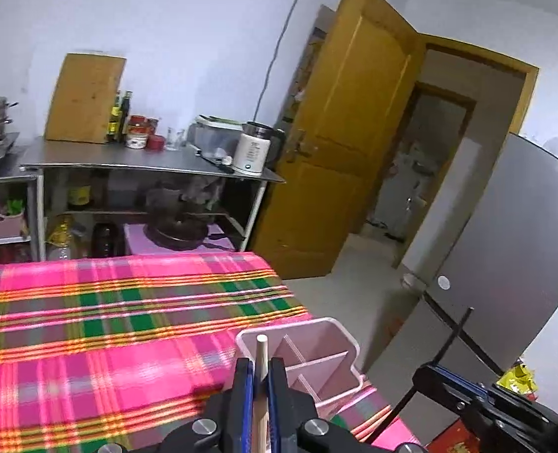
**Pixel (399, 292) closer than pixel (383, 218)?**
yes

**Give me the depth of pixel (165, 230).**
4.5 ft from the camera.

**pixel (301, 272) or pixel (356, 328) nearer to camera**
Going with pixel (356, 328).

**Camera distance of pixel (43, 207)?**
About 3.7 ft.

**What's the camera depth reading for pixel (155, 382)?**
Approximately 1.1 ft.

